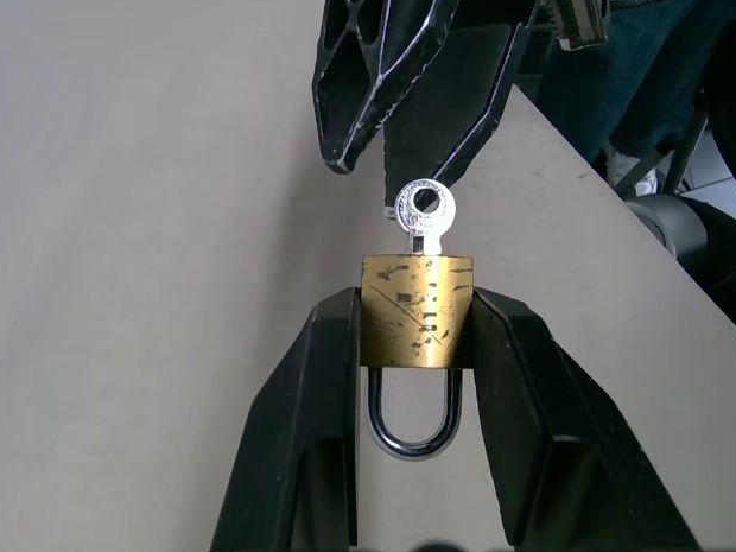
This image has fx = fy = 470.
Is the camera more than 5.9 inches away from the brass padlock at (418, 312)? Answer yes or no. no
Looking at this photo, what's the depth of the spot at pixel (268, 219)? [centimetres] I'd estimate 23 centimetres.
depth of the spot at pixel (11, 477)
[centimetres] It's 17 centimetres away.
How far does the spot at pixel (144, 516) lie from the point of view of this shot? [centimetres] Maybe 16 centimetres.
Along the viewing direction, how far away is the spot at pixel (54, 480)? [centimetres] 17 centimetres or so.
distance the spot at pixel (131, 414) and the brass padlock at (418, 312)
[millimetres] Around 142 millimetres.
